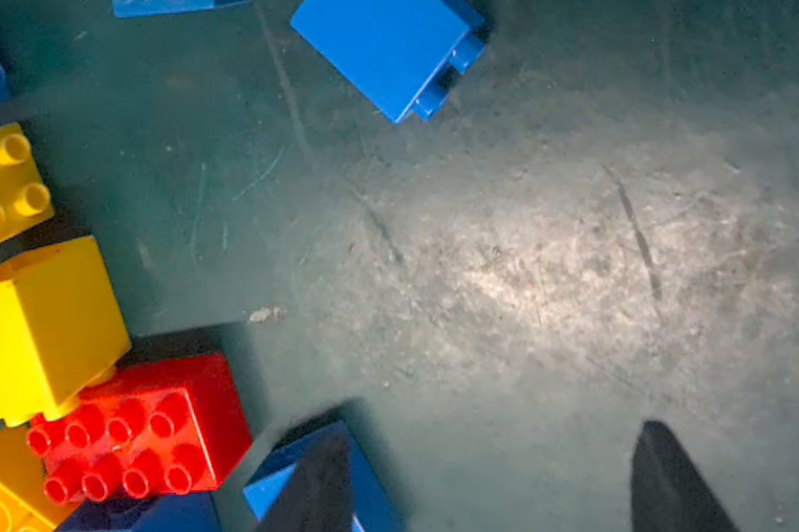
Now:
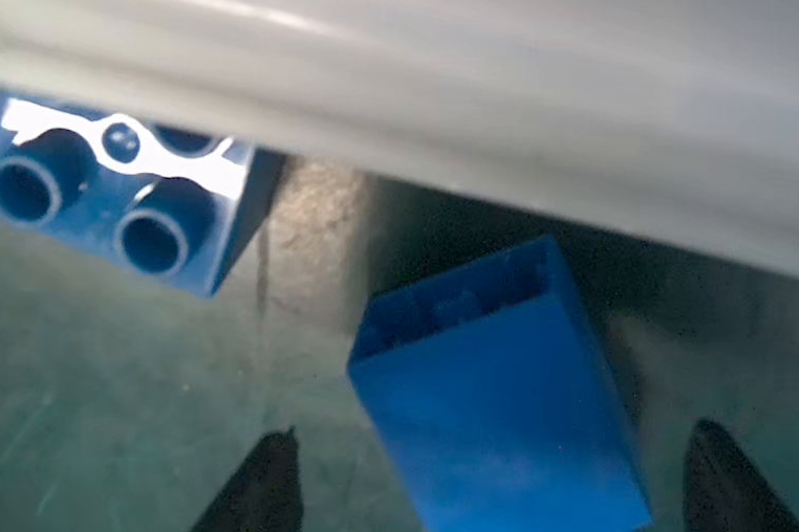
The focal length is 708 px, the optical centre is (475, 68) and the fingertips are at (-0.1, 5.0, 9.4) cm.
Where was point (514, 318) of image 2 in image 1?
out of view
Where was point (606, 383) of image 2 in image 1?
out of view
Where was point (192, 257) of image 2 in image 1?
out of view
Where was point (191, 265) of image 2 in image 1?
out of view
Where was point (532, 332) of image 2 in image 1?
out of view
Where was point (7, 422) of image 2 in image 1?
[191, 192]
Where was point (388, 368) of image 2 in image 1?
[306, 11]
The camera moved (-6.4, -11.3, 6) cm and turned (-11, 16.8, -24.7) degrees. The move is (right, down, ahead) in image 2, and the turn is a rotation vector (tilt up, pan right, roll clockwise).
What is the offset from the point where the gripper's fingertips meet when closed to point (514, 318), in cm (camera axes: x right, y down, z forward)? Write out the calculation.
In image 1: out of view, so can't triangulate
Estimated depth: about 9.7 cm
Right of the camera: about 0.5 cm
Down from the camera: about 3.2 cm
Offset = (right, down, depth) - fingertips = (0.5, 3.2, 9.7) - (-0.1, 5.0, 9.4) = (0.6, -1.8, 0.3) cm
Between the fingers? maybe
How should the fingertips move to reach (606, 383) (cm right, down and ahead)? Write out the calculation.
In image 1: out of view, so can't triangulate
Estimated depth: about 10.4 cm
Right of the camera: about 1.9 cm
Down from the camera: about 4.4 cm
Offset = (right, down, depth) - fingertips = (1.9, 4.4, 10.4) - (-0.1, 5.0, 9.4) = (2.0, -0.6, 1.0) cm
Between the fingers? maybe
